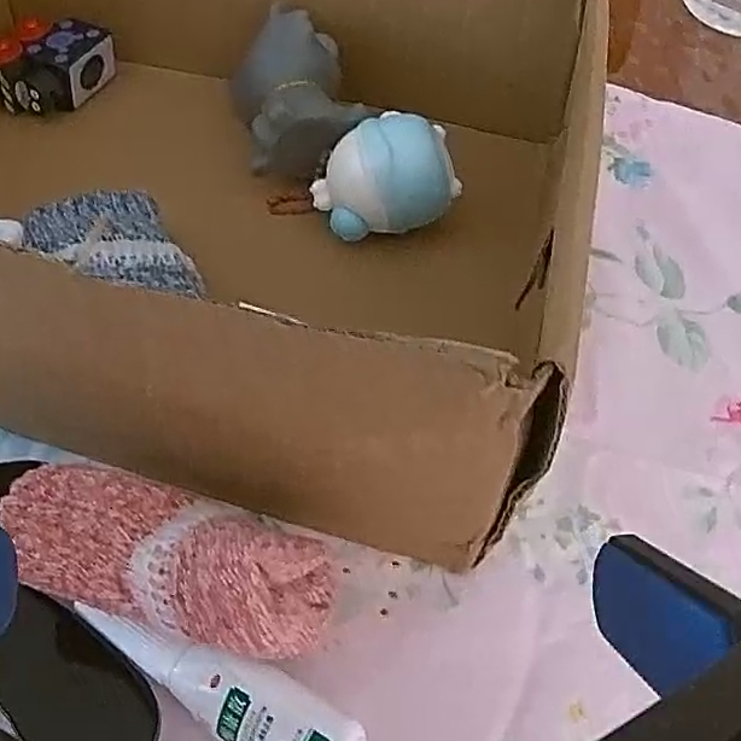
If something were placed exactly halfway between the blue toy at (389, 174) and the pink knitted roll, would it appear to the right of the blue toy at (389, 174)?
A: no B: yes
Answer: A
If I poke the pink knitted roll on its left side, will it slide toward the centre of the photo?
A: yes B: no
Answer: A
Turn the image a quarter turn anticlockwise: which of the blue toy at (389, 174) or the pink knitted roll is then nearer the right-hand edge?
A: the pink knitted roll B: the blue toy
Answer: A
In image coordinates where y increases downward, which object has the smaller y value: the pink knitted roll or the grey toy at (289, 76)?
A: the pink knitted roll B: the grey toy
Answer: B
